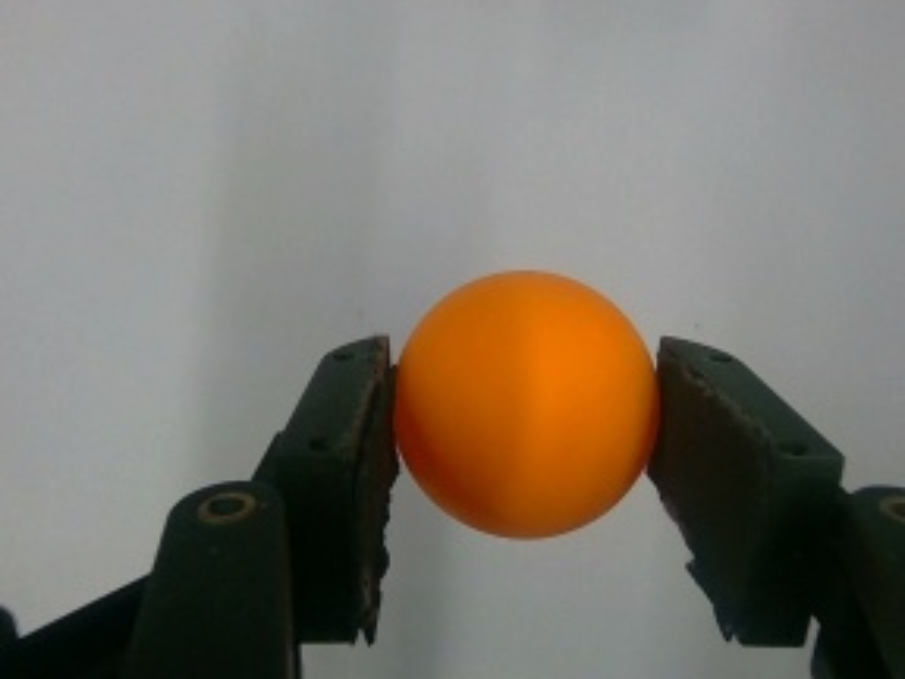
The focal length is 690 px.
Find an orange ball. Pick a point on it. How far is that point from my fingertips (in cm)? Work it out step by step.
Where the fingertips would meet: pixel (523, 394), depth ≈ 11.4 cm
Orange ball: pixel (526, 391), depth ≈ 7.9 cm
Forward = object depth - fingertip depth = 7.9 - 11.4 = -3.5 cm
Right of the fingertips ≈ -0.3 cm
Down from the fingertips ≈ -0.3 cm
Total distance = √(forward² + right² + down²) = √((-3.5)² + (-0.3)² + (-0.3)²) = 3.5 cm
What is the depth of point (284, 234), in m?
0.279
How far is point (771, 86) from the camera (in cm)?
25.1
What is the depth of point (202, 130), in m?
0.288
